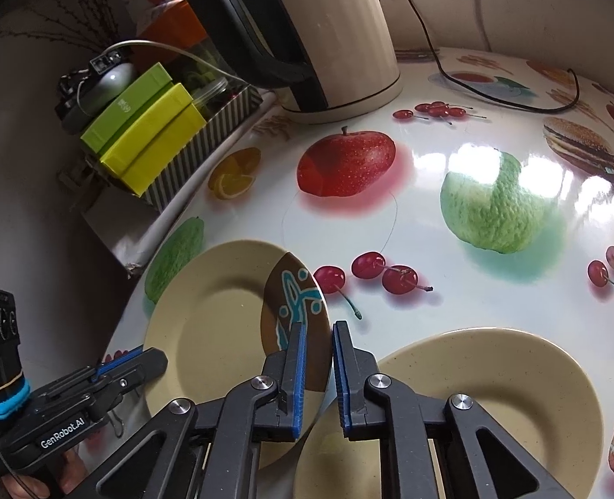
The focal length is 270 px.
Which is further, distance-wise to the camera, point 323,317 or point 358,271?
point 358,271

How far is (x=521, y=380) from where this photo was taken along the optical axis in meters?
0.08

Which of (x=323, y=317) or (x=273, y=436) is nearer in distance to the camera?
(x=273, y=436)

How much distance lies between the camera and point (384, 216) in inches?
6.49

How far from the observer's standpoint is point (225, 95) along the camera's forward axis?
0.34 meters

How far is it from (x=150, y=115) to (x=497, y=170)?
37.9 cm

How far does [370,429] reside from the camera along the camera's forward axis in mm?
61

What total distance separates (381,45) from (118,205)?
50.5 cm

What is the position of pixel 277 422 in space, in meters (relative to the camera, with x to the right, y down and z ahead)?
(-0.009, 0.048, 0.063)

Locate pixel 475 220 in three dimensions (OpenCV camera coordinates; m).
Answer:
(0.101, -0.019, 0.137)

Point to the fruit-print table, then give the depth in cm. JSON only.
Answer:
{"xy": [467, 109], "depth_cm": 18.9}

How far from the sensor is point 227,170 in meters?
0.27

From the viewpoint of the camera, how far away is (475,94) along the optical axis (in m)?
0.20

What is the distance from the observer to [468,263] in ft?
0.42

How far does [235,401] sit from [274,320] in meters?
0.08

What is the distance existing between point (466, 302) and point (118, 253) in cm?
40.0

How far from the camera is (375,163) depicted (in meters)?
0.19
